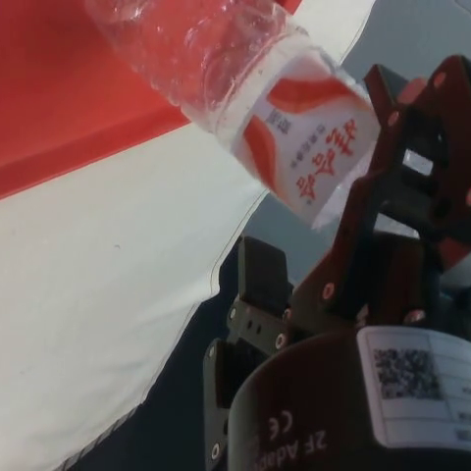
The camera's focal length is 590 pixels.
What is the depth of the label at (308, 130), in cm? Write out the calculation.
Real size ≈ 5.1 cm
Endpoints: (265, 184), (347, 84)
Size in the image = sqrt((347 - 265)^2 + (184 - 84)^2) = 129 px
Distance = focal length * real size / size in the image = 590 * 5.1 / 129 = 23.3 cm
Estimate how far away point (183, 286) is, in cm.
78.1
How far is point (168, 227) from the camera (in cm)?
58.6
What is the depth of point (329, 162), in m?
0.229
